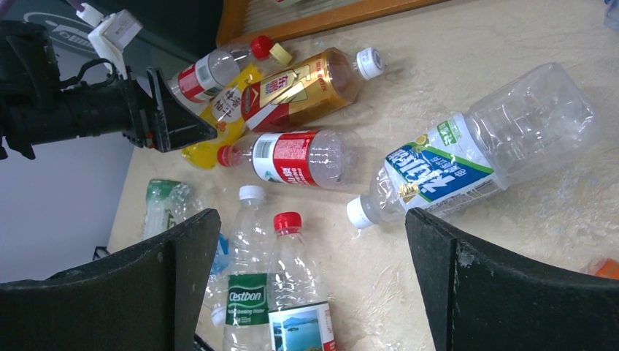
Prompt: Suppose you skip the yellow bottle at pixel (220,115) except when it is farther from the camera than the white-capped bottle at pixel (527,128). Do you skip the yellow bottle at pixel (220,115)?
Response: No

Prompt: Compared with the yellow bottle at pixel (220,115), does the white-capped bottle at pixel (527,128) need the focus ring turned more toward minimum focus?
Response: Yes

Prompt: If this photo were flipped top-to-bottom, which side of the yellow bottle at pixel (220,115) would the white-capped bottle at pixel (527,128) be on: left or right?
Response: Right

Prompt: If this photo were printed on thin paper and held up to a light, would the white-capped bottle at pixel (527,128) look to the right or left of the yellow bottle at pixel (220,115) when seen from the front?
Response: Right

